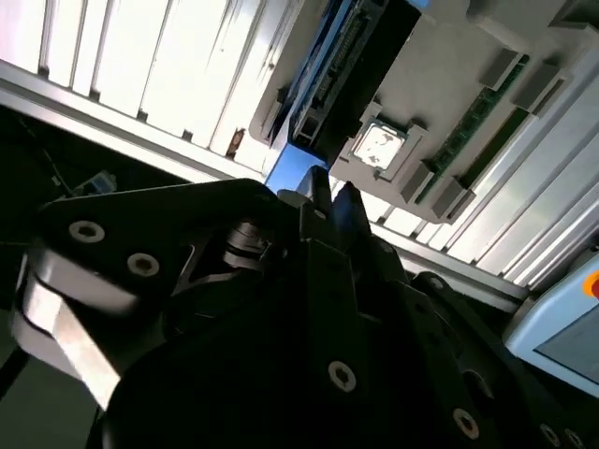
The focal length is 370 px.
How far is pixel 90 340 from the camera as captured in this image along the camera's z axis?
6.6 cm

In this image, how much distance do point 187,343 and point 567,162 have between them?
391 millimetres

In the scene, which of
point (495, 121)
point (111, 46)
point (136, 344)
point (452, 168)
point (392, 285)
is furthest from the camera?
point (452, 168)

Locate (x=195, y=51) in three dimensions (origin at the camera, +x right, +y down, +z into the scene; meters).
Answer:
(-0.081, -0.134, 0.287)

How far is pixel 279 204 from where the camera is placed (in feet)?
0.385

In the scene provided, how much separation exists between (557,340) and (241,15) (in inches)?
18.17

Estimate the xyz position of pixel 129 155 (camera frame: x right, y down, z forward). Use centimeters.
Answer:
(-15.0, -6.0, 32.7)

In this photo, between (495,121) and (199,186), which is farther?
(495,121)

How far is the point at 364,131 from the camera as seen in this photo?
0.303 m

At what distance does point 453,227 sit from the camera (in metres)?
0.374

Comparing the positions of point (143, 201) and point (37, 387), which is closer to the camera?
point (143, 201)

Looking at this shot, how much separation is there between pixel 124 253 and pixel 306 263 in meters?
0.041

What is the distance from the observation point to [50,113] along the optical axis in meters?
0.306

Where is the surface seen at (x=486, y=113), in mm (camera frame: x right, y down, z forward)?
(146, -85, 285)

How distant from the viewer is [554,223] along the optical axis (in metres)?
0.373

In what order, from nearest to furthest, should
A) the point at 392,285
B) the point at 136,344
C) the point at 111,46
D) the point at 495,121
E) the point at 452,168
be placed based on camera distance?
the point at 136,344
the point at 392,285
the point at 111,46
the point at 495,121
the point at 452,168

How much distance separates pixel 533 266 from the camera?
401 mm

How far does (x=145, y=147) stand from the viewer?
0.326 meters

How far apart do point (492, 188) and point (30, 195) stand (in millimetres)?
1410

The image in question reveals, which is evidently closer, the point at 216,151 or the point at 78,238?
the point at 78,238

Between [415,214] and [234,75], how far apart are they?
20.8 cm

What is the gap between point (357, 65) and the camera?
148mm

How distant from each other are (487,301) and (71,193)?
1274mm
